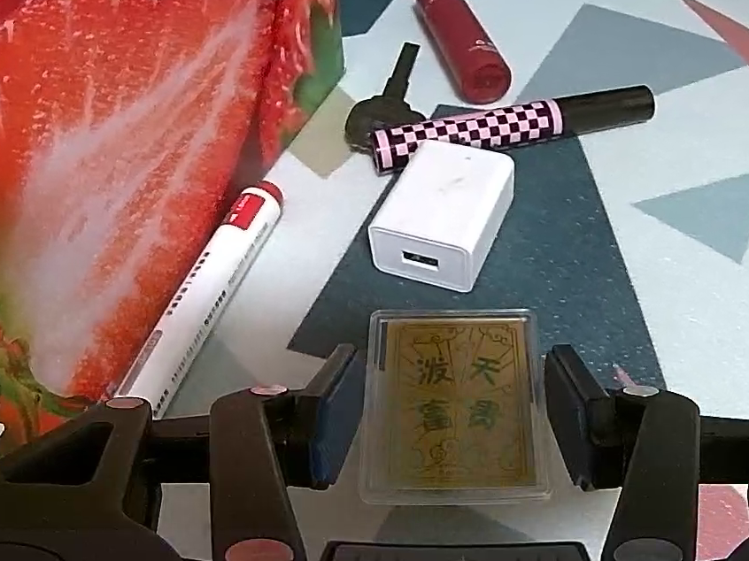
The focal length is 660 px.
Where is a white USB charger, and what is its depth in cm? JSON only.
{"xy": [443, 218], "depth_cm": 22.1}
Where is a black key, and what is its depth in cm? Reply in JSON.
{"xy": [381, 107], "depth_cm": 30.0}
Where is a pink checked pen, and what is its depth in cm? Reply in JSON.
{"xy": [513, 125], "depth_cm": 27.8}
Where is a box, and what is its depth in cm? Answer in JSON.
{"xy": [44, 138], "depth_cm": 14.4}
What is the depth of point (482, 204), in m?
0.226
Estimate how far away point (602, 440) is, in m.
0.092
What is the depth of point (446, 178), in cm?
23.5
